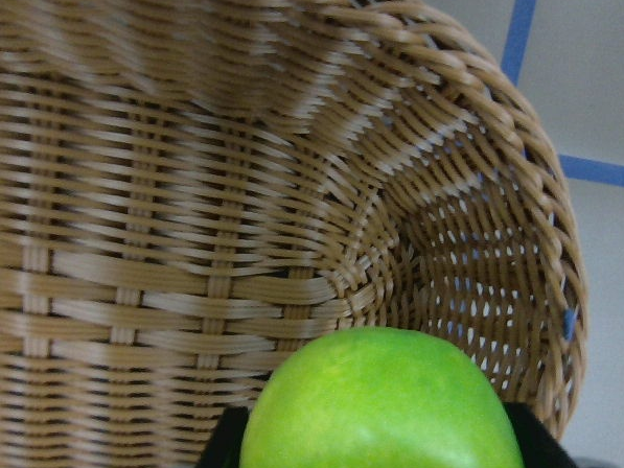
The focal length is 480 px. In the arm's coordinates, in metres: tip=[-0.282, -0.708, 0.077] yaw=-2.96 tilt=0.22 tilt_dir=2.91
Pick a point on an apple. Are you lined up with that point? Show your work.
Apple: pixel (374, 412)
Going straight down, the gripper lands at: (373, 425)
Offset right in the picture: about -0.005 m
Offset up in the picture: about 0.016 m
Picture right, in the arm's axes = (cos(yaw), sin(yaw)) = (cos(-2.96), sin(-2.96)) = (-0.984, -0.181)
Picture up, in the arm's axes = (-sin(yaw), cos(yaw)) = (0.181, -0.984)
Move = offset right * picture right + offset up * picture up = -0.005 * (-0.984, -0.181) + 0.016 * (0.181, -0.984) = (0.008, -0.015) m
Target = tip + move = (-0.282, -0.708) + (0.008, -0.015) = (-0.274, -0.723) m
Distance to move = sqrt(0.008^2 + (-0.015)^2) = 0.017 m
Lined up (within 0.02 m)? 0.017 < 0.02, so yes
